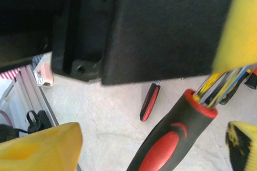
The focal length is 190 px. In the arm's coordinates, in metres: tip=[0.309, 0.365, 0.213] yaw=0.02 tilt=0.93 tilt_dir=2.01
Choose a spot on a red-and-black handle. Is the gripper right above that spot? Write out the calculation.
Red-and-black handle: pixel (167, 146)
Where the gripper would land: (153, 131)
Error right in the image ~ 0.009 m
Error up in the image ~ -0.006 m
Image right, in the arm's axes = (cos(yaw), sin(yaw)) = (cos(0.02), sin(0.02)) = (1.000, 0.020)
Image up, in the arm's axes = (-sin(yaw), cos(yaw)) = (-0.020, 1.000)
Move = error right * image right + error up * image up = 0.009 * (1.000, 0.020) + (-0.006) * (-0.020, 1.000) = (0.009, -0.006) m
Goal = tip + move = (0.309, 0.365) + (0.009, -0.006) = (0.318, 0.359) m
Distance to move = sqrt(0.009**2 + (-0.006)**2) = 0.011 m
Lined up (within 0.02 m)? 0.011 < 0.02, so yes
